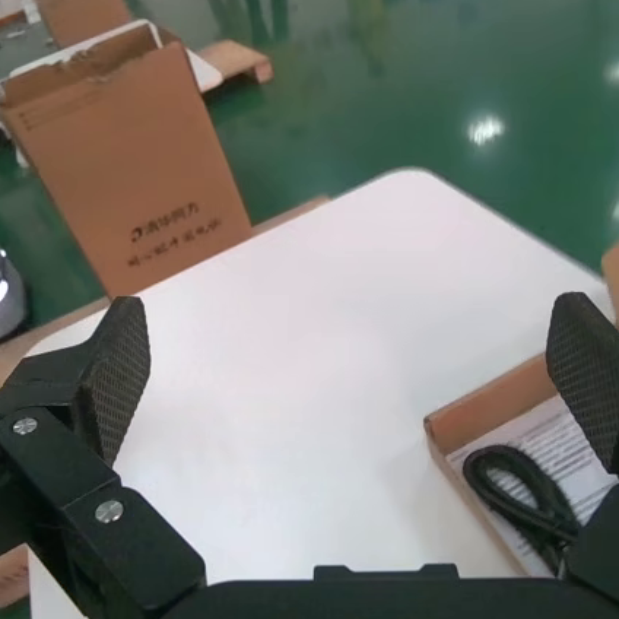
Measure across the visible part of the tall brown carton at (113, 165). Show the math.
Real size ≈ 42.1 cm
Edges: (50, 196), (209, 119)
Size in pixels = sqrt((209 - 50)^2 + (196 - 119)^2) = 177 px
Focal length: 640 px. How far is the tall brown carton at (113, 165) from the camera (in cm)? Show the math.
Depth = focal length * real size / size in pixels = 640 * 42.1 / 177 = 152.2 cm
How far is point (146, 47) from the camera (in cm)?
171.7
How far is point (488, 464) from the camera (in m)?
0.490
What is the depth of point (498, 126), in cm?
239.2
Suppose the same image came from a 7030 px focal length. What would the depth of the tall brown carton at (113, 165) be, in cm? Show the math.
Depth = focal length * real size / size in pixels = 7030 * 42.1 / 177 = 1672.1 cm
